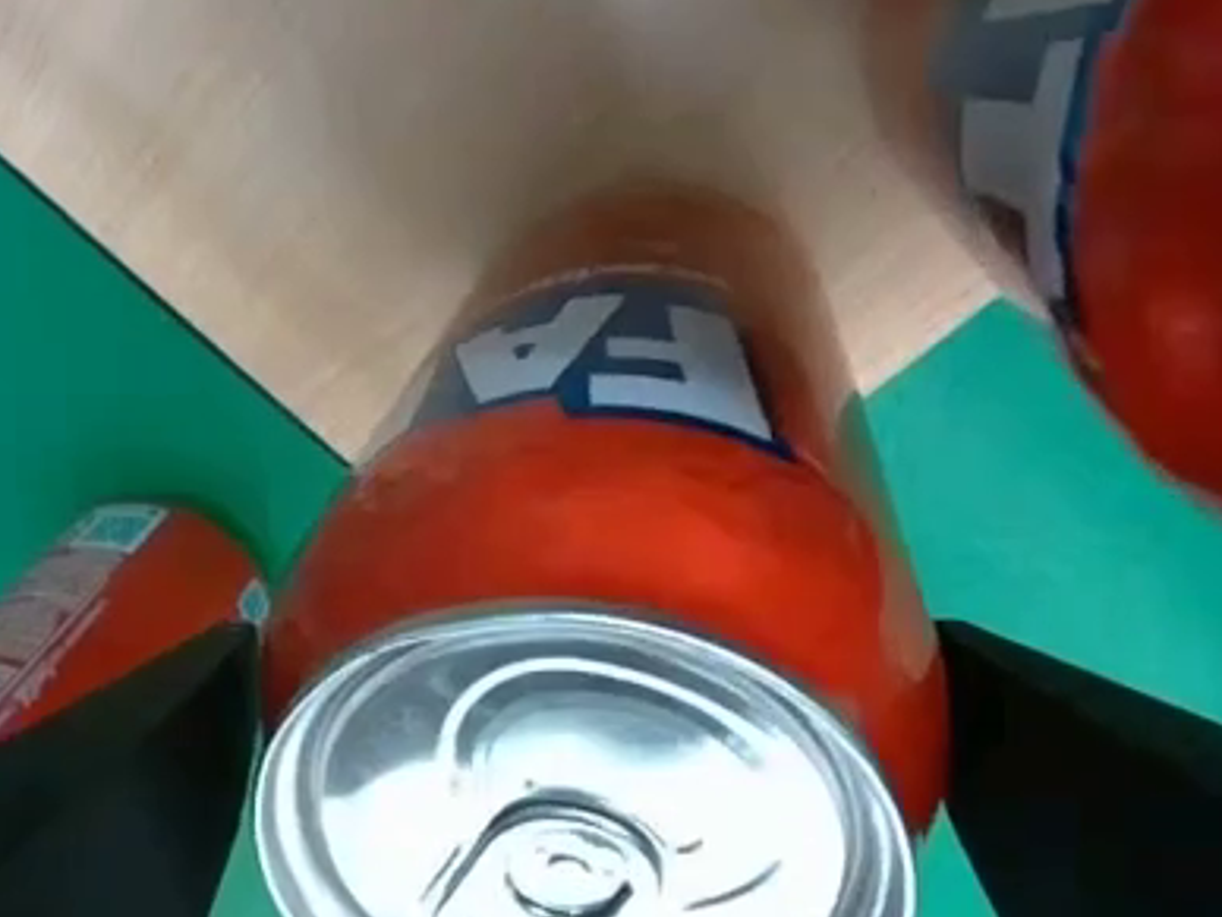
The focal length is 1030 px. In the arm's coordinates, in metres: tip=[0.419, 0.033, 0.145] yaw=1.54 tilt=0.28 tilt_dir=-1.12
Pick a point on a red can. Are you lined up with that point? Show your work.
Red can: pixel (584, 767)
Spot straight below the gripper: (611, 674)
Gap right in the image ≈ 0.001 m
Gap up in the image ≈ 0.007 m, after correcting for the viewing angle (in raw pixels, the point is below the landing spot)
Image right, in the arm's axes = (cos(yaw), sin(yaw)) = (cos(1.54), sin(1.54)) = (0.031, 1.000)
Image up, in the arm's axes = (-sin(yaw), cos(yaw)) = (-1.000, 0.031)
Move = gap right × image right + gap up × image up = 0.001 × (0.031, 1.000) + 0.007 × (-1.000, 0.031) = (-0.007, 0.001) m
Target = tip + move = (0.419, 0.033) + (-0.007, 0.001) = (0.412, 0.034) m
Distance to move = √((-0.007)² + 0.001²) = 0.007 m
Lined up (within 0.02 m)? 0.007 < 0.02, so yes
